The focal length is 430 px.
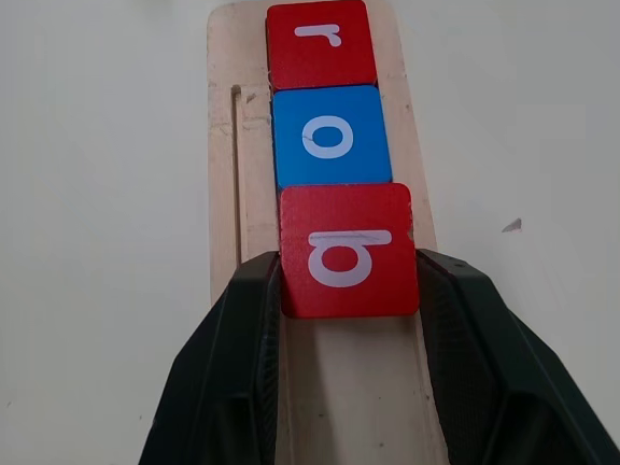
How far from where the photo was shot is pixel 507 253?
0.120 metres

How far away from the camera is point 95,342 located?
0.114m

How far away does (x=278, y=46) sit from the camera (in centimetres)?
12.3

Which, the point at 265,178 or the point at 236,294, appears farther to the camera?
the point at 265,178

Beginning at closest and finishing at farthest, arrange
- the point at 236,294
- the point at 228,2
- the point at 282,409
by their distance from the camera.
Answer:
the point at 236,294 → the point at 282,409 → the point at 228,2

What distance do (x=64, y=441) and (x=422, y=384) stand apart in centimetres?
9.3

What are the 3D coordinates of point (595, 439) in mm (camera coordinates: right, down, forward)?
(37, 27, 55)

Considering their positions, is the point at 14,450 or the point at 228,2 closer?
the point at 14,450

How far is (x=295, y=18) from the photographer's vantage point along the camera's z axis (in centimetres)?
12.5

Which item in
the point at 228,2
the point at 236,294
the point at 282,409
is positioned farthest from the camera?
the point at 228,2

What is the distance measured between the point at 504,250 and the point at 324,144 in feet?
0.193

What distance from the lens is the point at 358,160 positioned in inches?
4.48

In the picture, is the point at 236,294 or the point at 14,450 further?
the point at 14,450

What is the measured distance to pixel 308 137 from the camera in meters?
0.116

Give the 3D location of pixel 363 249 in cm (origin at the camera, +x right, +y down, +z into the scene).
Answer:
(1.3, 0.4, 10.4)

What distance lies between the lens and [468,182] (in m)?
0.125

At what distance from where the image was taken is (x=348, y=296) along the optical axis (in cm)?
10.1

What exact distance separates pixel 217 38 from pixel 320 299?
8.7 cm

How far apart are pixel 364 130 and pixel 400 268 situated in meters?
0.040

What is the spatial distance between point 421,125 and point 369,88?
2.1 centimetres

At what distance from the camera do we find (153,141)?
0.127 meters

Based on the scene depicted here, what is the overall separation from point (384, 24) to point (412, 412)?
0.368ft

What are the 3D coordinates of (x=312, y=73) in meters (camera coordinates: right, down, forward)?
(0.001, -0.046, 0.121)
